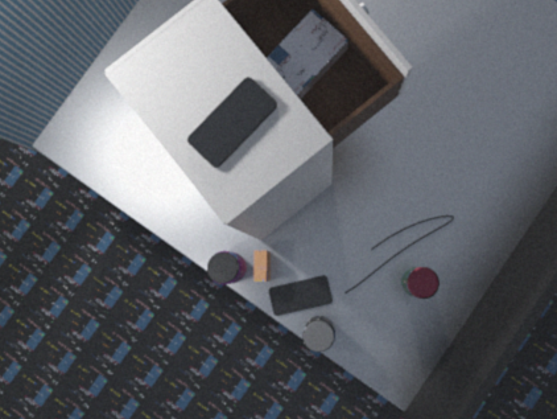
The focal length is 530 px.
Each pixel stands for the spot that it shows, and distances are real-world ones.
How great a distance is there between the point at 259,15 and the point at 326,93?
0.688 feet

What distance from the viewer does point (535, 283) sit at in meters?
1.006

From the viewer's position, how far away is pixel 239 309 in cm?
207.3

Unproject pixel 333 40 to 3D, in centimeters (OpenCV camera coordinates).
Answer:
(10.6, -32.3, 102.2)

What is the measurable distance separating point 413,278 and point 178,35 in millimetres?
708

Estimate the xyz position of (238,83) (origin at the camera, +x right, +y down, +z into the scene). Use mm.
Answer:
(-67, -213, 916)

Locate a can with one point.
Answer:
[420, 282]

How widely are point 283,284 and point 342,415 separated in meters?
0.932

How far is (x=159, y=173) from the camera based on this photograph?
4.551 ft

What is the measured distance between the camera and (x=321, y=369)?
2015 mm

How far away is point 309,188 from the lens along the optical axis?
1.161 meters

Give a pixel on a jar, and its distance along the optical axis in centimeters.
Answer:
[226, 267], 123.2 centimeters

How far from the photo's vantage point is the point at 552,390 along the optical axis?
192.2 cm

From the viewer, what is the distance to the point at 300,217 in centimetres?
133.9

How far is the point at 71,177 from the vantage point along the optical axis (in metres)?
2.199

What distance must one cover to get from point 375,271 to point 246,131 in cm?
57.6

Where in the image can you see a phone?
(300, 295)
